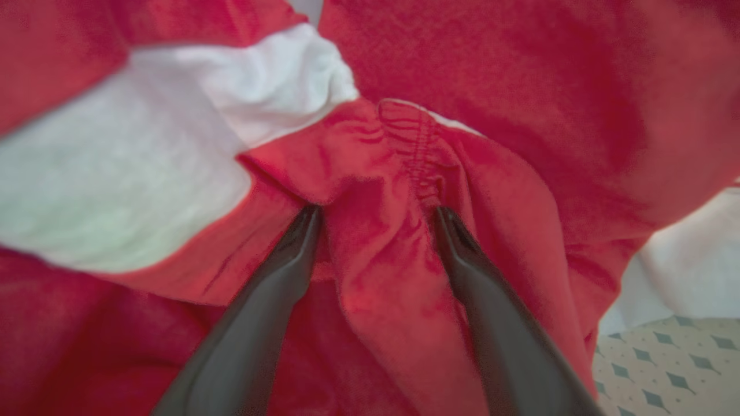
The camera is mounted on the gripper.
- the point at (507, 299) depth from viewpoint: 7 centimetres
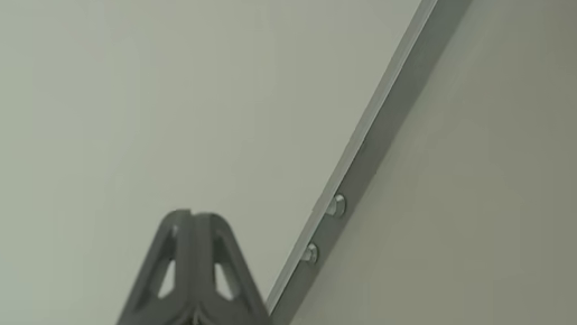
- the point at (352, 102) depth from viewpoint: 76 centimetres
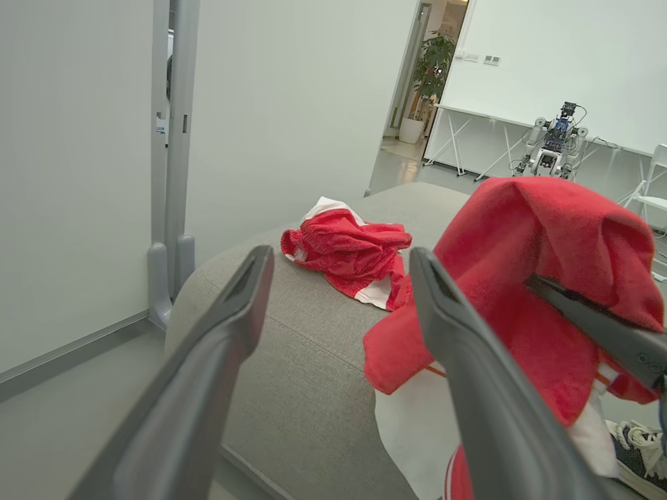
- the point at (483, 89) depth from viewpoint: 365 centimetres
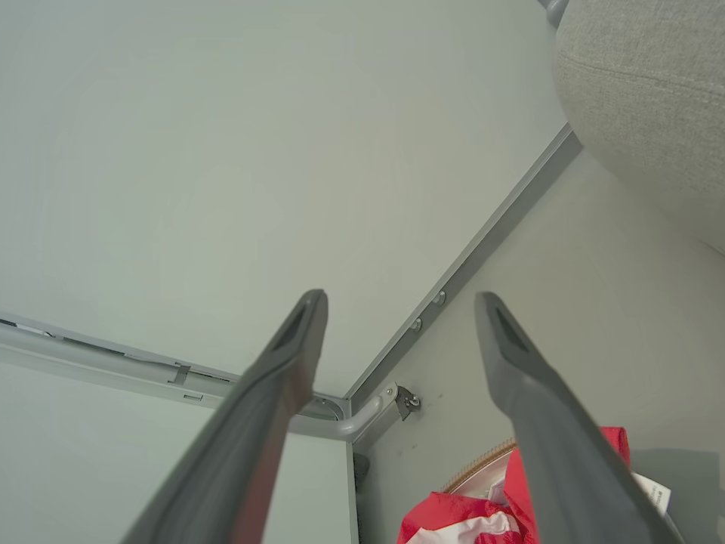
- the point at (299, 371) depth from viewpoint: 9 centimetres
